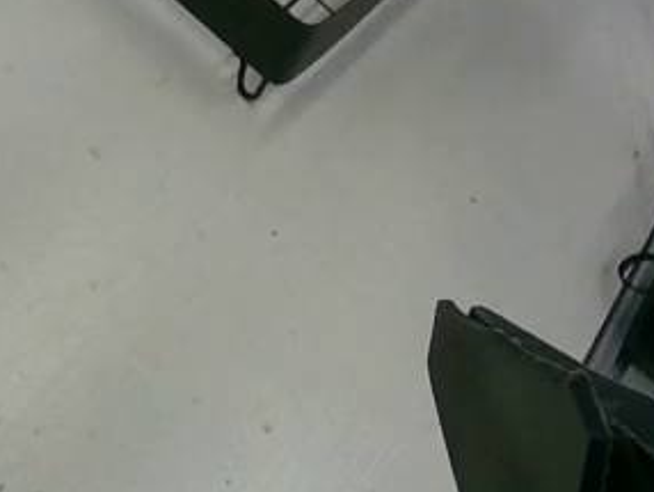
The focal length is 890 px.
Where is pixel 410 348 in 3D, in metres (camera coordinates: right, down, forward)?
(0.042, 0.052, 0.467)

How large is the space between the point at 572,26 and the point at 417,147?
0.18 metres

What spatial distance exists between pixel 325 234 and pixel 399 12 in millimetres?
177

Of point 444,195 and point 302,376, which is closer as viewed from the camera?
point 302,376

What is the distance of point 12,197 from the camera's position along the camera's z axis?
0.42 m

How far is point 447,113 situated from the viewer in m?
0.55

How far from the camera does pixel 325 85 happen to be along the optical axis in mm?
523

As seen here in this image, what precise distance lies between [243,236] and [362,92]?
12.9 cm

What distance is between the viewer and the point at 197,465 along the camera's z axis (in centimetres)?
39.9

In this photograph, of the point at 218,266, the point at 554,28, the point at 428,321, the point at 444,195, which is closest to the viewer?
the point at 218,266

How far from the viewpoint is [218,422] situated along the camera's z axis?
41.0 cm

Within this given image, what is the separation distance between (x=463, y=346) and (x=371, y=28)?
0.44 m

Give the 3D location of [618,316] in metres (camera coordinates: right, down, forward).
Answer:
(0.164, 0.040, 0.528)

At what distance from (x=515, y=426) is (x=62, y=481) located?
0.976 feet

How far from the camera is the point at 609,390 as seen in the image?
0.11 metres

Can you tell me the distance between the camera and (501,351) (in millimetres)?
125

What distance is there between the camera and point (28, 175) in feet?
1.40

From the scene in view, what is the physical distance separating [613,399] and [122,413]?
0.32 meters

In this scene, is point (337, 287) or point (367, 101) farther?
point (367, 101)

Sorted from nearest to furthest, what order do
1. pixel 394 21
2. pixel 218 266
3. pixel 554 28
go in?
pixel 218 266 < pixel 394 21 < pixel 554 28

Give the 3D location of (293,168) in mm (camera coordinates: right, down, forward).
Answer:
(-19, -43, 488)

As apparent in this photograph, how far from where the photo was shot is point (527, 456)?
11.6cm

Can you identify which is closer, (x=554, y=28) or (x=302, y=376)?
(x=302, y=376)
